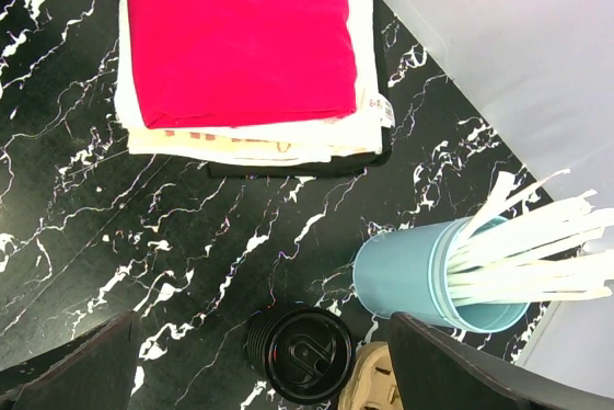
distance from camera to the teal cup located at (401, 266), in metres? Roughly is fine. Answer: Around 0.43 m.
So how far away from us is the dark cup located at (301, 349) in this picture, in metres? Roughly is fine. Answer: Around 0.41 m.
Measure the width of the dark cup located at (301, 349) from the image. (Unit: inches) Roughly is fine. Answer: Around 4 in.
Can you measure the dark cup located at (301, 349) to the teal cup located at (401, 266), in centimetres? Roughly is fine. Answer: Around 13 cm.
